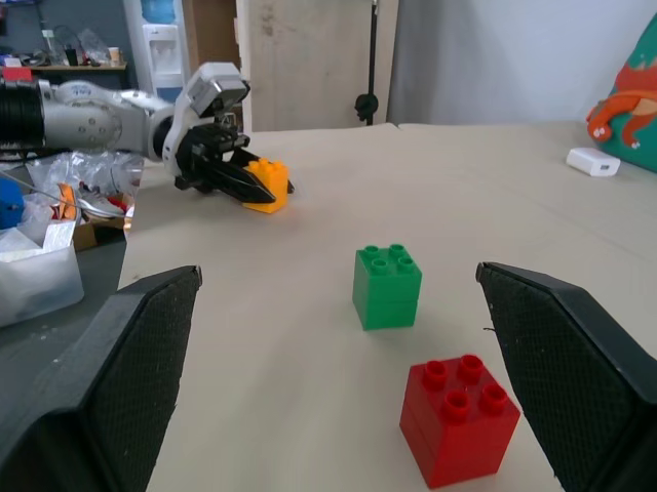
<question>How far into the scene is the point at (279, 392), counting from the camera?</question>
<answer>200 millimeters</answer>
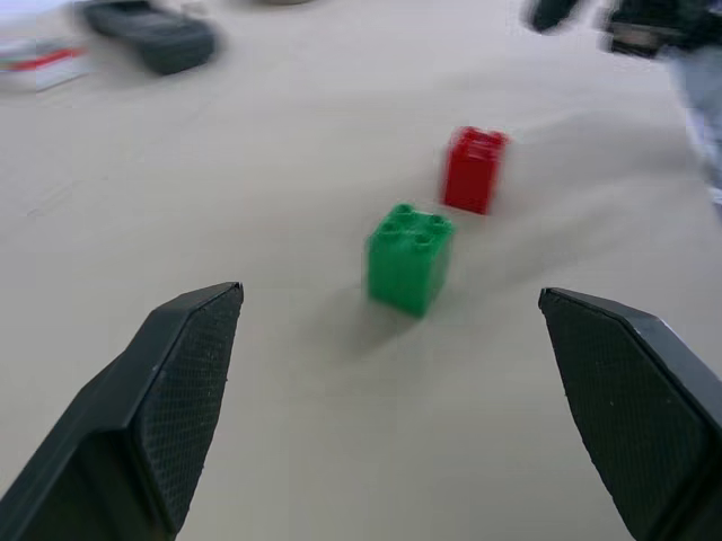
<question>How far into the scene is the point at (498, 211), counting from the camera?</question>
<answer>276 millimeters</answer>
